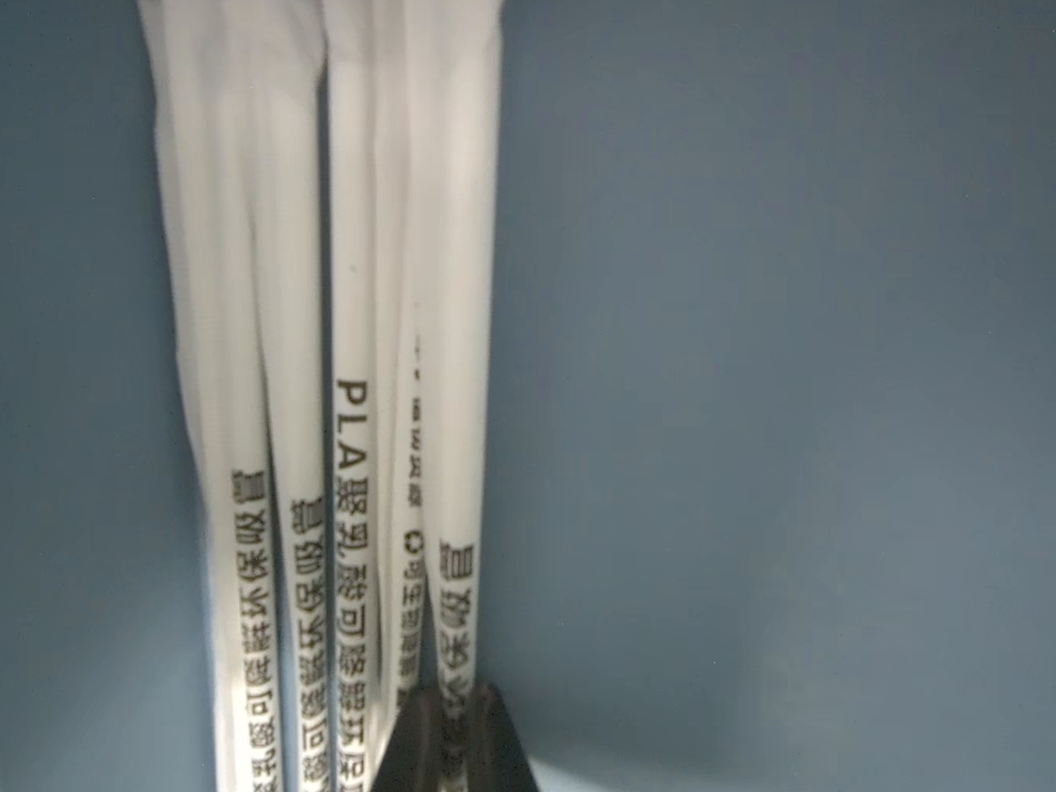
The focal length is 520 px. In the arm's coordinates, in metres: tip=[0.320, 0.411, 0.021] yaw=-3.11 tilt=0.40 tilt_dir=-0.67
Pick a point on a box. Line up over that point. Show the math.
Box: at (848, 359)
Spot straight below the gripper: (454, 712)
Offset right in the image: about 0.054 m
Offset up in the image: about 0.061 m
Image right, in the arm's axes = (cos(yaw), sin(yaw)) = (cos(-3.11), sin(-3.11)) = (-1.000, -0.032)
Image up, in the arm's axes = (-sin(yaw), cos(yaw)) = (0.032, -1.000)
Move = offset right * image right + offset up * image up = 0.054 * (-1.000, -0.032) + 0.061 * (0.032, -1.000) = (-0.052, -0.063) m
New position = tip + move = (0.320, 0.411) + (-0.052, -0.063) = (0.268, 0.348) m
Length of the move = sqrt((-0.052)^2 + (-0.063)^2) = 0.082 m
Already lined up (within 0.02 m)? 0.082 >= 0.02, so no
